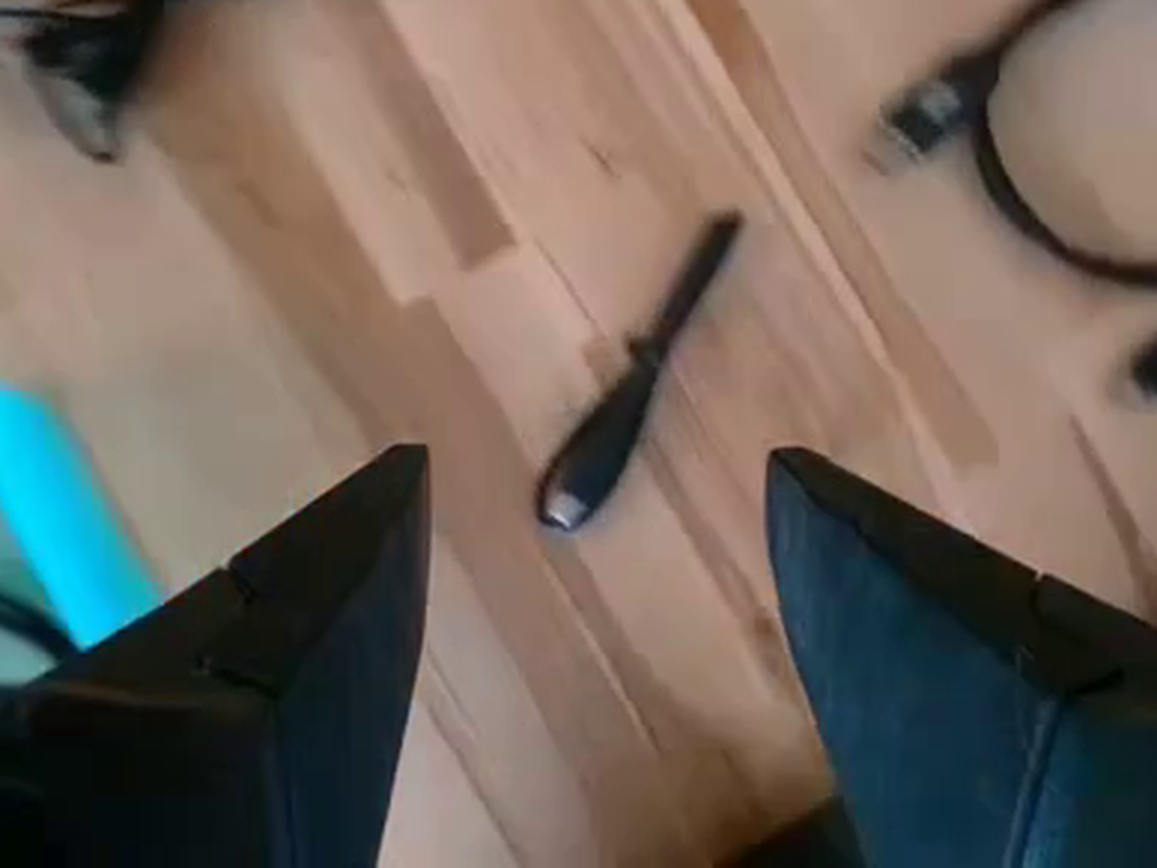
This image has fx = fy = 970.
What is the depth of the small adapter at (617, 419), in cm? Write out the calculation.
Physical size ~ 11.2 cm
Opposite edges: (548, 527), (738, 235)
Size in the image = sqrt((738 - 548)**2 + (527 - 235)**2) = 348 px
Depth = focal length * physical size / size in the image = 970 * 11.2 / 348 = 31.2 cm
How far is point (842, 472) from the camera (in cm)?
9.7
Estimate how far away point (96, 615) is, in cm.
25.8
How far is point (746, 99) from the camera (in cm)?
32.0
